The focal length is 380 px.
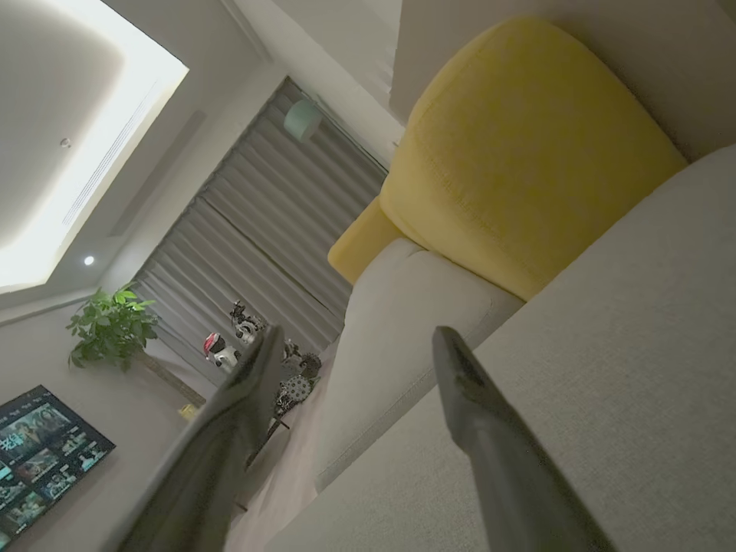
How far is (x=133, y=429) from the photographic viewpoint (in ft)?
9.45

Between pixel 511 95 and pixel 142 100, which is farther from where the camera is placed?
pixel 142 100

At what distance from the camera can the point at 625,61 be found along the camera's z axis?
56.0 cm

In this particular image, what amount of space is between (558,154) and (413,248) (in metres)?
1.40

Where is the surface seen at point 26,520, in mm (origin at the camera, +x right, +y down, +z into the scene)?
(-1910, 1358, 1859)

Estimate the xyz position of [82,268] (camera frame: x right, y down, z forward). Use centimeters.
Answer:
(-277.7, -7.5, 355.2)

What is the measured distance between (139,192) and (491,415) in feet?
13.63

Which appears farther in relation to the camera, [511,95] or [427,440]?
[511,95]

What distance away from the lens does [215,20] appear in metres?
2.88

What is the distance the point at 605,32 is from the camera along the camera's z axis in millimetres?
547

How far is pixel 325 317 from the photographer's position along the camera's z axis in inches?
156.76

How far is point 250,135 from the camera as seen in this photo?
3.79 meters

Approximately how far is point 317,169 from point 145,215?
1.83 m

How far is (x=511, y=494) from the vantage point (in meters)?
0.06

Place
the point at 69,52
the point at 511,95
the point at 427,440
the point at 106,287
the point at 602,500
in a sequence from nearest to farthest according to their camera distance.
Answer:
the point at 602,500
the point at 427,440
the point at 511,95
the point at 69,52
the point at 106,287

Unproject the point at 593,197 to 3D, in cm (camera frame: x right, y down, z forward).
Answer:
(33.8, -11.7, 58.3)

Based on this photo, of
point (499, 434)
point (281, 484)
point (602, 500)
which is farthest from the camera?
point (281, 484)

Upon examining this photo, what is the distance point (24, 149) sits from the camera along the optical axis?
236.7cm

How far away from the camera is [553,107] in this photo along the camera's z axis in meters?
0.56

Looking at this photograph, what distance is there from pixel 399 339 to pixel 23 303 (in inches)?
148.24

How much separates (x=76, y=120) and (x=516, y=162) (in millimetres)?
3108

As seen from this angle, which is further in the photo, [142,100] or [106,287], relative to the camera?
[106,287]

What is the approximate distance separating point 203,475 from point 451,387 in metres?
0.06
